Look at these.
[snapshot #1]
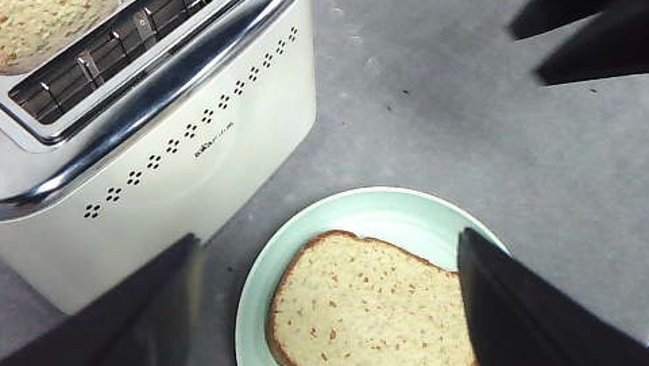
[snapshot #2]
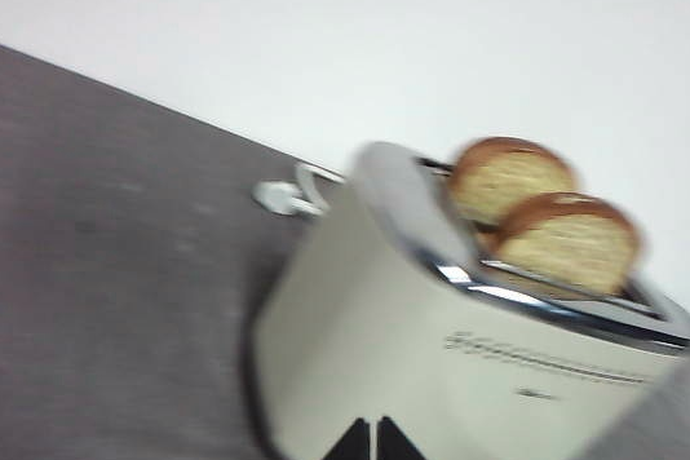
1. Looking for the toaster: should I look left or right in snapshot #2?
right
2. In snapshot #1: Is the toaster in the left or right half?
left
